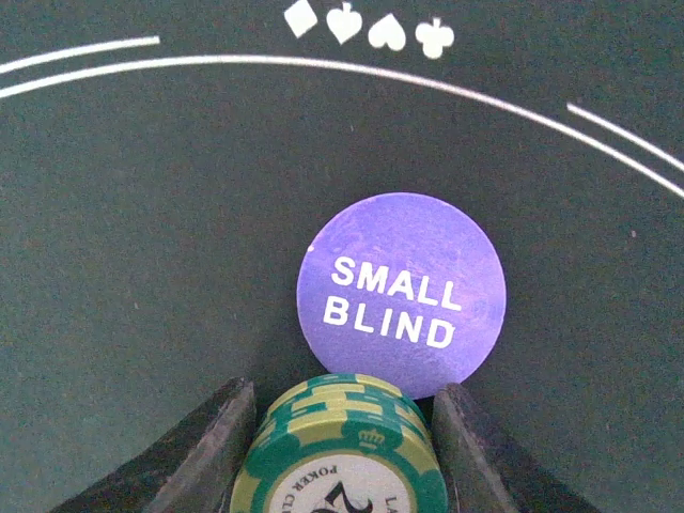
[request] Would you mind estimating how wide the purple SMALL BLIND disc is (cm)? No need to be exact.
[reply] 5cm
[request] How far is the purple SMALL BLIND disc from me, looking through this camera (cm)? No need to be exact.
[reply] 9cm
